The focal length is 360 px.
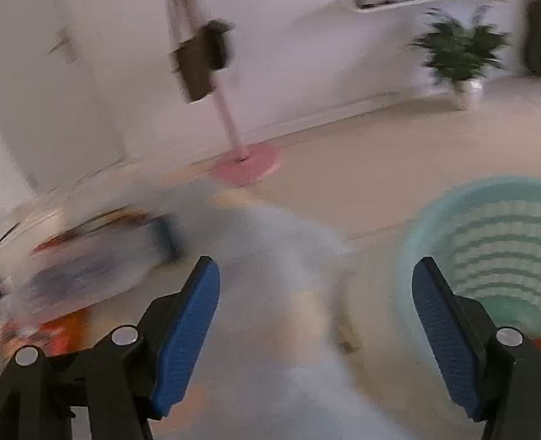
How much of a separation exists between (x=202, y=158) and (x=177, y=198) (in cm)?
168.1

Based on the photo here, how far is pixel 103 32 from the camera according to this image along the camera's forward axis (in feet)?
4.93

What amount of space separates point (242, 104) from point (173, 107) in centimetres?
36.8

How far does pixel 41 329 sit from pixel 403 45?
188.5cm

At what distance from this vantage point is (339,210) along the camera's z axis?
1347 millimetres

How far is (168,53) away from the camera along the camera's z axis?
5.264ft

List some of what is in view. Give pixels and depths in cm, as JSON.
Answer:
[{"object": "blurred pale cloth", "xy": [297, 324], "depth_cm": 23.0}, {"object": "teal laundry basket", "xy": [526, 265], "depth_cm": 36.8}]

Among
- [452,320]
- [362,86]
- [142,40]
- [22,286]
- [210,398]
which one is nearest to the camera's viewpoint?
[452,320]

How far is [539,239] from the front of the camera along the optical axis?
0.34 metres

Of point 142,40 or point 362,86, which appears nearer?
point 142,40

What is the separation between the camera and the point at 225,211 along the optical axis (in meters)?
0.33

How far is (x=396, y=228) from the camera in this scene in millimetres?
1187

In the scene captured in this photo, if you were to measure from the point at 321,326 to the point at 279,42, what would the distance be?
1633 mm

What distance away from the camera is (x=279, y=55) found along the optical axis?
163.7 centimetres

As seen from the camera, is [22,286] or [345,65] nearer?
[22,286]

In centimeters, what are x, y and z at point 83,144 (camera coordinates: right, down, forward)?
(-111.9, -40.8, 190.5)

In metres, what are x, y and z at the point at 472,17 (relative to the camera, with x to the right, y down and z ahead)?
(1.061, -1.069, 1.484)

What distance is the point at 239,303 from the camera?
0.25 meters
